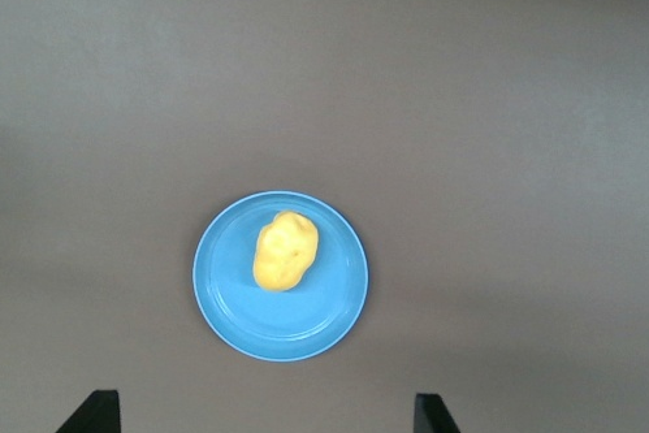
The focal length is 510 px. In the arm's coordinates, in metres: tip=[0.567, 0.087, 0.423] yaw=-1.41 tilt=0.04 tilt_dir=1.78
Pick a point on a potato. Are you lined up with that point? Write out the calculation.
Potato: pixel (285, 250)
Going straight down, the gripper lands at: (304, 235)
Gap right in the picture ≈ -0.020 m
Gap up in the picture ≈ -0.014 m
Picture right, in the arm's axes = (cos(yaw), sin(yaw)) = (cos(-1.41), sin(-1.41)) = (0.160, -0.987)
Picture up, in the arm's axes = (-sin(yaw), cos(yaw)) = (0.987, 0.160)
Move = gap right · picture right + gap up · picture up = -0.020 · (0.160, -0.987) + (-0.014) · (0.987, 0.160) = (-0.017, 0.018) m
Target = tip + move = (0.567, 0.087) + (-0.017, 0.018) = (0.550, 0.105) m
Distance to move = √((-0.017)² + 0.018²) = 0.025 m
Lined up (within 0.02 m)? 0.025 ≥ 0.02, so no
